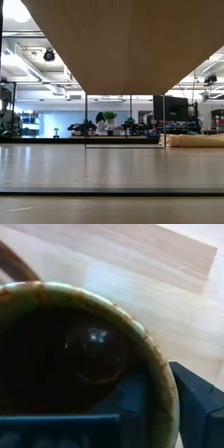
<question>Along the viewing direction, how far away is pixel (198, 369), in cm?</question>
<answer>18.7</answer>
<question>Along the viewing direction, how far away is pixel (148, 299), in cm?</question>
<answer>17.9</answer>
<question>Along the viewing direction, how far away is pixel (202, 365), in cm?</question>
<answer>18.5</answer>
